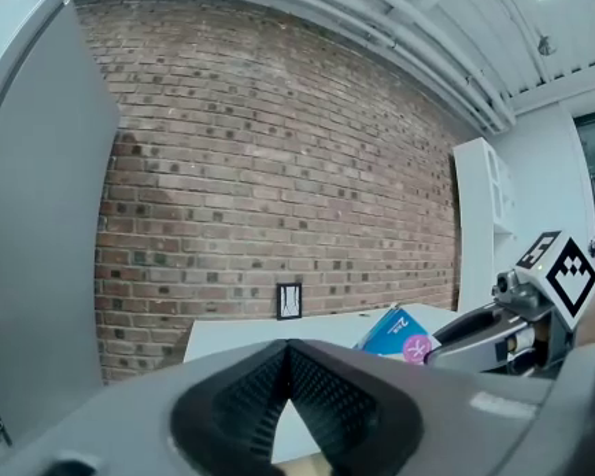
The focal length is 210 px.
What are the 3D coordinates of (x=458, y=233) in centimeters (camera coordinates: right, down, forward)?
(129.8, -3.4, 146.0)

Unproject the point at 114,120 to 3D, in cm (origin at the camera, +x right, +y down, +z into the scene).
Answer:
(-62.7, -41.7, 50.5)

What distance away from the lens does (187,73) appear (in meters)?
0.703

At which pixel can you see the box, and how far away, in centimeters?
(399,336), 18.7 centimeters

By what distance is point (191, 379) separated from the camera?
2.34 inches

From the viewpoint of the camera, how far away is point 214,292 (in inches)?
28.86

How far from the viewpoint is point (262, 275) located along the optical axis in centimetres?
81.3

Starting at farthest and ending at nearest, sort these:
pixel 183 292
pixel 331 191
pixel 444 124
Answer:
pixel 444 124
pixel 331 191
pixel 183 292

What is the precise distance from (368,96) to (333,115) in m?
0.366

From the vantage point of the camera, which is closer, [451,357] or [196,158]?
[451,357]

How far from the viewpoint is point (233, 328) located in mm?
681

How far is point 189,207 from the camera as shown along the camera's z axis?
70.9 cm

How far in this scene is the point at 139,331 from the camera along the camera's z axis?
0.605 m

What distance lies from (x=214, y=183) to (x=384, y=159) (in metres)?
0.942

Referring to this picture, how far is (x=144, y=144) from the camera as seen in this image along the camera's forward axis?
63.9cm

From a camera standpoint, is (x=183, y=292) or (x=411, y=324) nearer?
(x=411, y=324)

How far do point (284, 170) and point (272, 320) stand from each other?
632 mm

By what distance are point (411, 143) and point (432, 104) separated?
68.1 cm
